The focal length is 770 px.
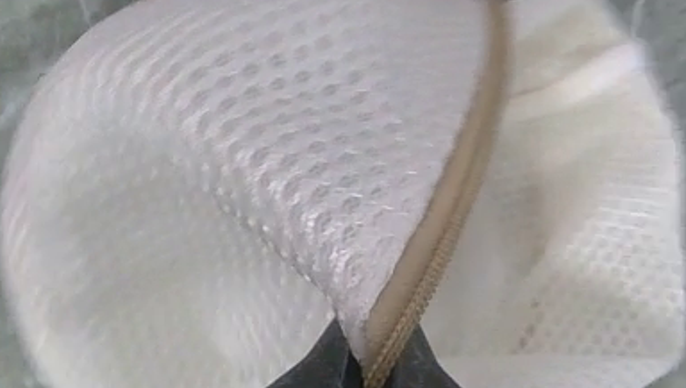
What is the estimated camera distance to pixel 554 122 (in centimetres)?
21.8

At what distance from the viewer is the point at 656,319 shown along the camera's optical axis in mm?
213

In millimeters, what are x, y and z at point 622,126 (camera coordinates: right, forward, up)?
(82, 219, 20)

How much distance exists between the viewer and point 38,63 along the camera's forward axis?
0.880 feet

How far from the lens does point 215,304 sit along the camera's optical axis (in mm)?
197

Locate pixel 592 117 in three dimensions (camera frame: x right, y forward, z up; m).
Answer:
(0.072, 0.218, 0.022)

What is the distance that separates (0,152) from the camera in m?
0.268

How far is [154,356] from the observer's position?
0.207 m

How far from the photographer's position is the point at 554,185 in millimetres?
218

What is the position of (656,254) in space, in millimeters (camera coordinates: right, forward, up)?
(90, 214, -17)

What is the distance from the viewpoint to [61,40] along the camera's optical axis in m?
0.269

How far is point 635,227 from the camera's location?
0.215 metres
